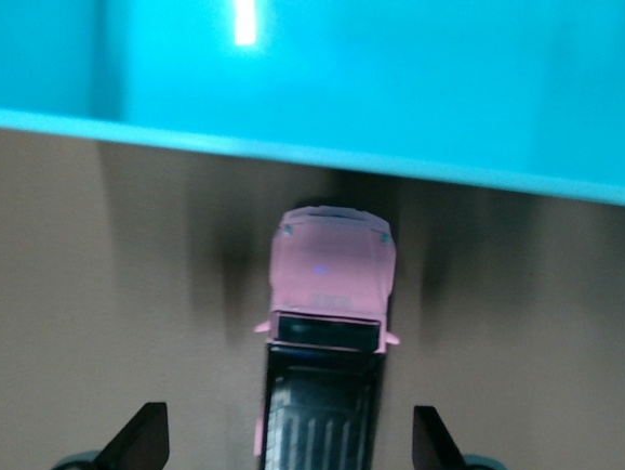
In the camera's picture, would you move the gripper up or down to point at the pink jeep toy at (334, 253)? up
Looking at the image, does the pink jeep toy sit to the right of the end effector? yes
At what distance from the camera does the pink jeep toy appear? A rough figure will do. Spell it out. sixteen centimetres
